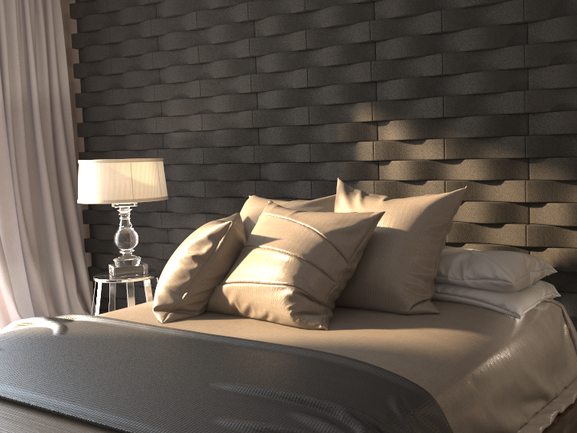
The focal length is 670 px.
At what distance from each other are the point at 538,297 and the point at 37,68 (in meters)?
3.66

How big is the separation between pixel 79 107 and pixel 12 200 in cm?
78

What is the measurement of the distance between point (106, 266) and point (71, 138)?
93cm

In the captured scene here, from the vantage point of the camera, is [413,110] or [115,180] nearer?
[413,110]

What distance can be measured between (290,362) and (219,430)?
43 centimetres

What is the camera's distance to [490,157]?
301 cm

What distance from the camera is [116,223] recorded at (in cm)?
471

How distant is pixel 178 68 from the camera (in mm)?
4197

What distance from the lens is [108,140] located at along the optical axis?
4710 millimetres

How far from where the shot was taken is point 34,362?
7.17 ft

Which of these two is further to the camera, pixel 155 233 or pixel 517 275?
pixel 155 233

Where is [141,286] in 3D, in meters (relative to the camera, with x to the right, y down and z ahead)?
(-0.95, 0.46, 4.65)

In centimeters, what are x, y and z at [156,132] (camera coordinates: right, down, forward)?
(-81, -52, 437)

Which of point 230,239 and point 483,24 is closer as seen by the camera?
point 230,239

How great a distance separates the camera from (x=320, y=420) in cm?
159

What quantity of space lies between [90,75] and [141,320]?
2.60 meters

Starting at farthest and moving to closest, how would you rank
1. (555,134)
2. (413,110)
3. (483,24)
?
(413,110)
(483,24)
(555,134)

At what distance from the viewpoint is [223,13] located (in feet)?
13.0

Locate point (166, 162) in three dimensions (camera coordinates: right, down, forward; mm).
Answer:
(-744, -337, 4354)

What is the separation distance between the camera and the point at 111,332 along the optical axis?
246 centimetres

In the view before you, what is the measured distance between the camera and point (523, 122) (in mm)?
2895

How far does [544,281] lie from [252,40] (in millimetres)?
2078

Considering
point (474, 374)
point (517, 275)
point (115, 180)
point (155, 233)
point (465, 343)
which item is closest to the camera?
point (474, 374)
